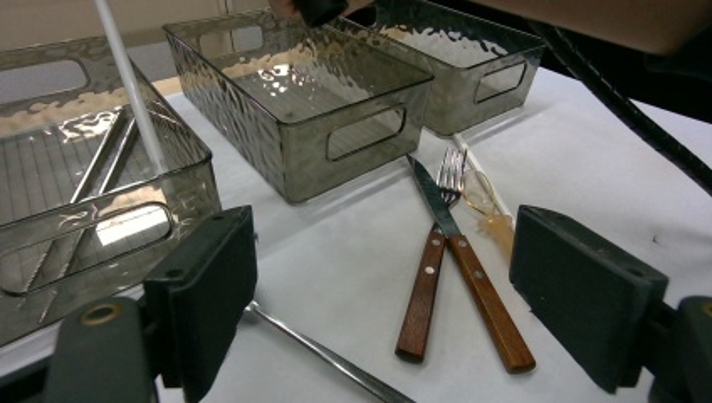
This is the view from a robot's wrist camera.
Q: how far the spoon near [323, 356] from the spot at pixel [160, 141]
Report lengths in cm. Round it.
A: It comes to 27 cm.
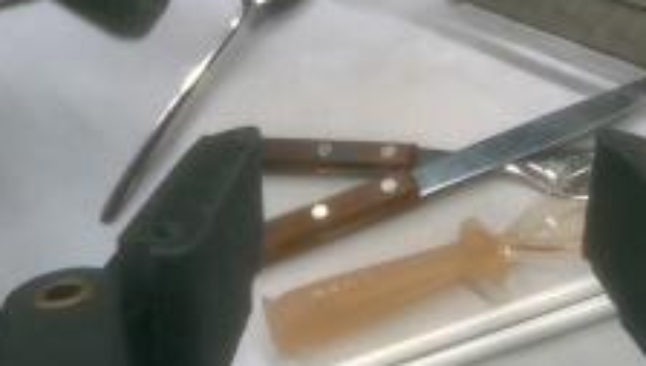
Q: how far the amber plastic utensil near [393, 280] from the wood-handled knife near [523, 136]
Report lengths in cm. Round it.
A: It comes to 8 cm.
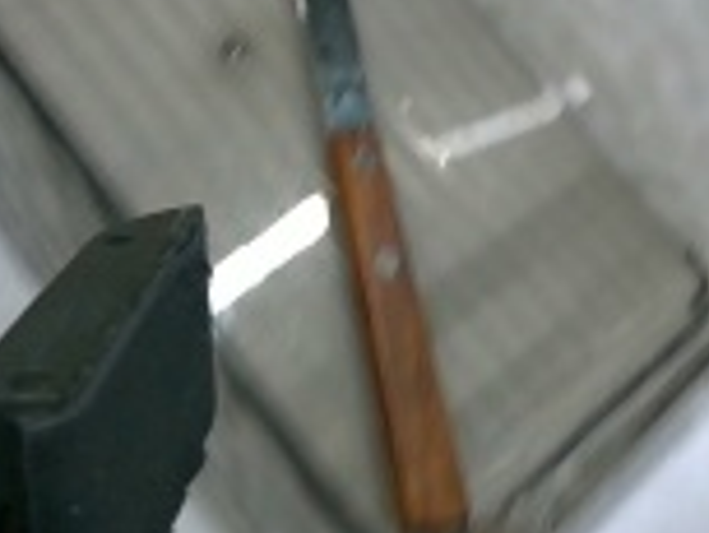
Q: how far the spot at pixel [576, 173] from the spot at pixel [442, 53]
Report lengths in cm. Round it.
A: It comes to 5 cm.
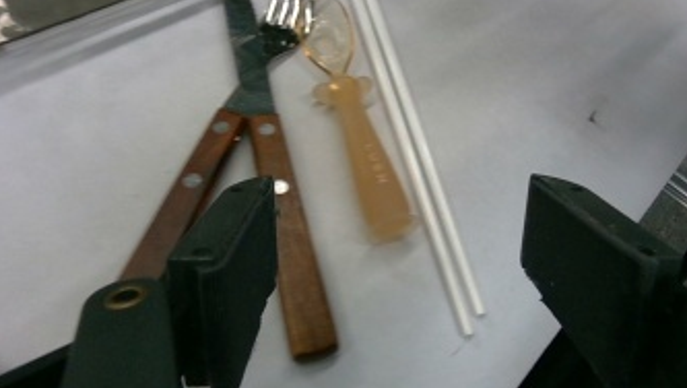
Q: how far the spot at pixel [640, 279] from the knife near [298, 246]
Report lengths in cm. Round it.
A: It comes to 11 cm.
